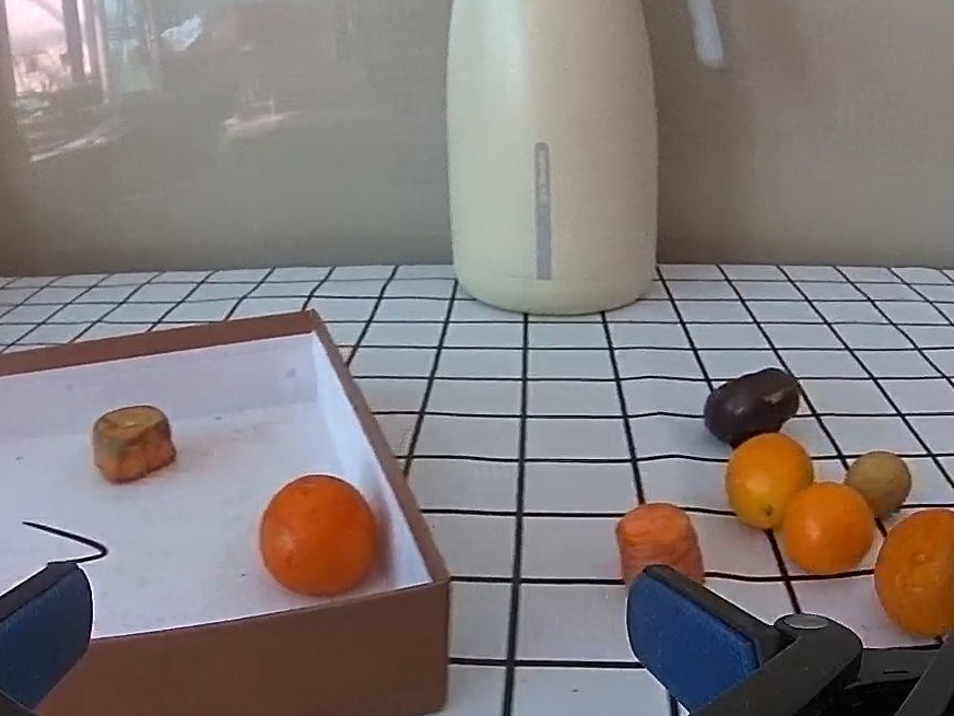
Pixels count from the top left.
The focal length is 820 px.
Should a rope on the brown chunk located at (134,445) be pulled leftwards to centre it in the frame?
no

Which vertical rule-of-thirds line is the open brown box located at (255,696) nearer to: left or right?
left

